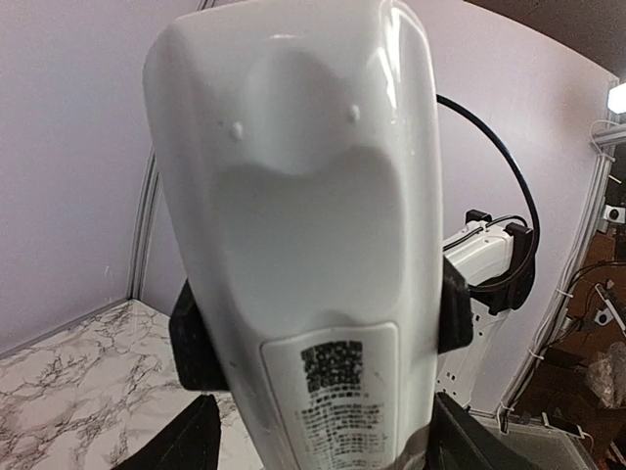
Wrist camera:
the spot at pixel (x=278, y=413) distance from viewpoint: 0.063 meters
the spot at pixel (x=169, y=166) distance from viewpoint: 0.049 meters
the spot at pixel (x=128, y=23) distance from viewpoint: 0.492 meters
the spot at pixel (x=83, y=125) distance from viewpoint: 0.500 meters
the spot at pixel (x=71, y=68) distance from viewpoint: 0.417 meters
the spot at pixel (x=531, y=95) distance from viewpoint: 0.564 meters
